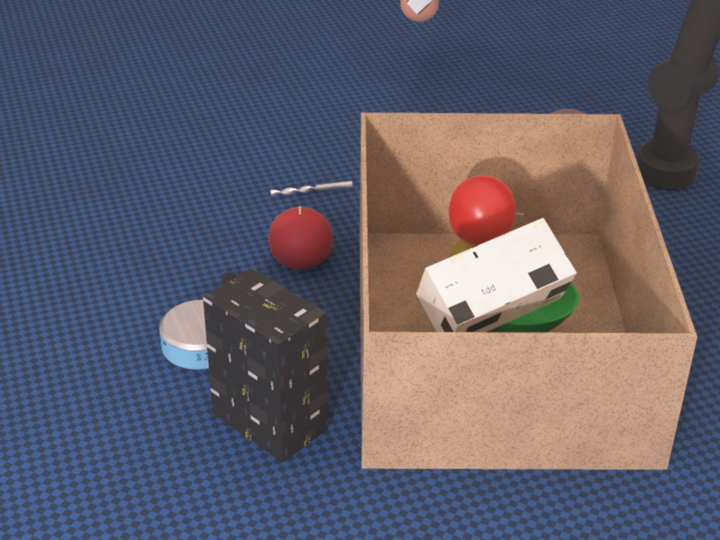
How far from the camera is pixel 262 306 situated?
1170mm

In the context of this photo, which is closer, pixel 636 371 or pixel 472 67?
pixel 636 371

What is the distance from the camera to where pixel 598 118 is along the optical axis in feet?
4.704

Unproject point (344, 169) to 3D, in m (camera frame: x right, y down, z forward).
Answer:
(-0.020, -0.134, 1.652)

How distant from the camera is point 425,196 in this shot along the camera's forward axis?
1.497 m

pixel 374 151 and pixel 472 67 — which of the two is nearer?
pixel 374 151

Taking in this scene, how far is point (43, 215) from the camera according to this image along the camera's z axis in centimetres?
155.8

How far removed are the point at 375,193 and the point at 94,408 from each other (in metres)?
0.432

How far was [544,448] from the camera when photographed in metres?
1.200

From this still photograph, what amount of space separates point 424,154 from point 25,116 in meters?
0.628

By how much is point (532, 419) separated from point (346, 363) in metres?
0.245

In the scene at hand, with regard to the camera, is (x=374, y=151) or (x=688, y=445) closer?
(x=688, y=445)

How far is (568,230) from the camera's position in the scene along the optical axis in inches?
60.17

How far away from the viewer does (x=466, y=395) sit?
1.158 m

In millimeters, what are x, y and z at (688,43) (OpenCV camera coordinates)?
(399, -276, 1506)

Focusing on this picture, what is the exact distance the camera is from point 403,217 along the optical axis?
151.6 cm

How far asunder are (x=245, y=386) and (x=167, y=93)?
2.409 ft
